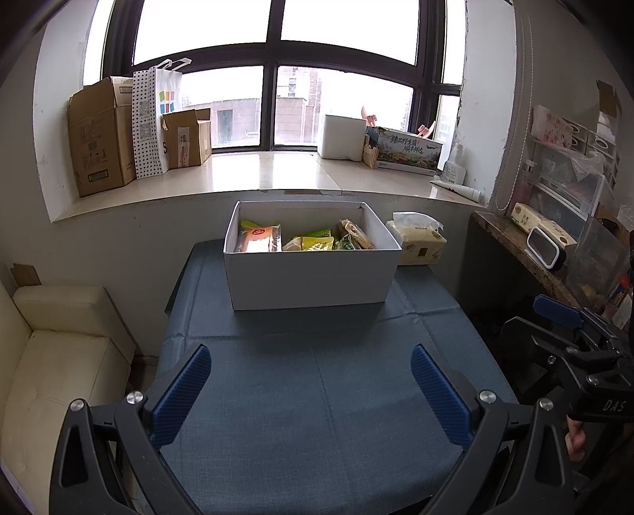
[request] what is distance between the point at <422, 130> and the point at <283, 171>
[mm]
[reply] Roughly 627 mm
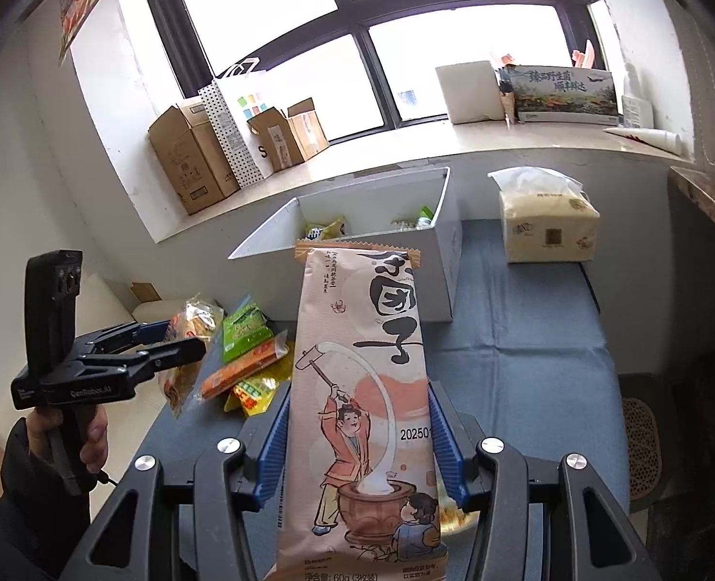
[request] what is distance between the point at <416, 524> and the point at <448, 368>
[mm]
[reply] Roughly 211 mm
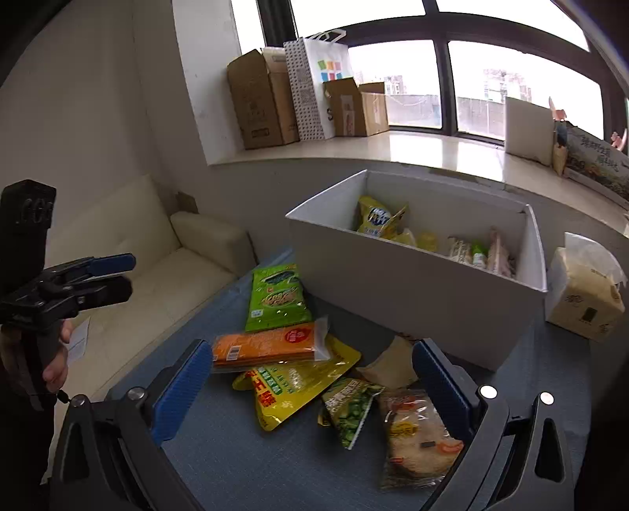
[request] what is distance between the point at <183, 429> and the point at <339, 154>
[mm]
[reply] Roughly 565 mm
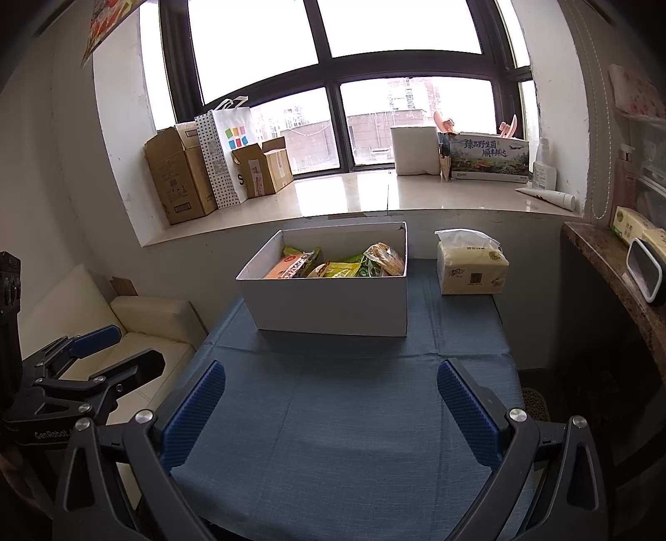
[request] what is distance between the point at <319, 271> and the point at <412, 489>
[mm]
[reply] Roughly 392 mm
